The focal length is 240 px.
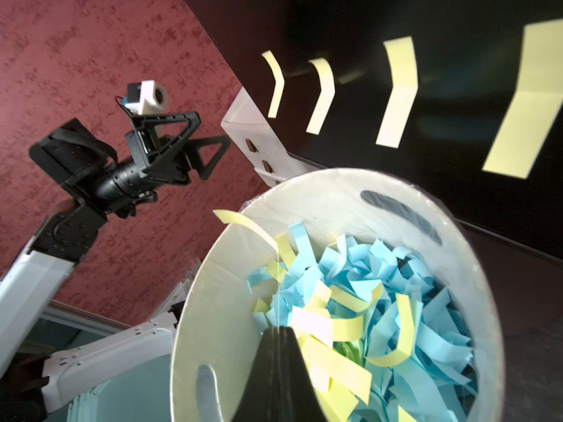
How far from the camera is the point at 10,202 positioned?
509 mm

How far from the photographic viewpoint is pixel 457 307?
23.2 centimetres

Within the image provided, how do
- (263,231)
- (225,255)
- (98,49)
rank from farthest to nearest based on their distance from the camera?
(98,49) → (263,231) → (225,255)

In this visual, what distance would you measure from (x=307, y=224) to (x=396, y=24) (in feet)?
0.73

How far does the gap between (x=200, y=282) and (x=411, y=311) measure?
8.58 inches

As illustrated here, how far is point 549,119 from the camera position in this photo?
4.95 inches

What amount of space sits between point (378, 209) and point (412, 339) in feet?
0.38

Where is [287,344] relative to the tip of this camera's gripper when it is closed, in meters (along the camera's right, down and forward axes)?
(0.004, -0.006, -0.013)

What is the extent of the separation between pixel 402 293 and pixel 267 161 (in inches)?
19.90

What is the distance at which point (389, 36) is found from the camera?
162 mm

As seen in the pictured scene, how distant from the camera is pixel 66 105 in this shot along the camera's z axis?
51.0 cm

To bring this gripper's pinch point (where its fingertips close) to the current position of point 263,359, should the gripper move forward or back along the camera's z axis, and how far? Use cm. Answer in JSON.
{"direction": "back", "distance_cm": 1.9}

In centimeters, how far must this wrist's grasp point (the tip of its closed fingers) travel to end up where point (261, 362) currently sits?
2.1

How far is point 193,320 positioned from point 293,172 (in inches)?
16.87

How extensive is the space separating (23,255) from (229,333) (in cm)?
28.4

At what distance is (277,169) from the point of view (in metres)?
0.67

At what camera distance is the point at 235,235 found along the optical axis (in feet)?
1.00

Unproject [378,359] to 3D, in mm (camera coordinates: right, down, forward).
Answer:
(83, 118, 207)

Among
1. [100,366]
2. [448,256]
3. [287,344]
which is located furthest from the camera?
[100,366]

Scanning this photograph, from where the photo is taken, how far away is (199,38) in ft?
2.01

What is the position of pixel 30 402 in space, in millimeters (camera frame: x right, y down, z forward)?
(-345, 245, 319)

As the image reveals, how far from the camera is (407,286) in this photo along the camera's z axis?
22.6 centimetres

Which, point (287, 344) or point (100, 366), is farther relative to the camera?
point (100, 366)

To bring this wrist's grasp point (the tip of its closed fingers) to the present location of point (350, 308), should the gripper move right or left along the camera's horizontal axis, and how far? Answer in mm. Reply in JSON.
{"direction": "right", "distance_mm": 69}

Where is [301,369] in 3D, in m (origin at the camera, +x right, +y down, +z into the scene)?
(0.006, 0.045, 0.074)

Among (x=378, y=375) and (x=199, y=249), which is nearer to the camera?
(x=378, y=375)

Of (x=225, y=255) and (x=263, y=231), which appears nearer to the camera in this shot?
(x=225, y=255)
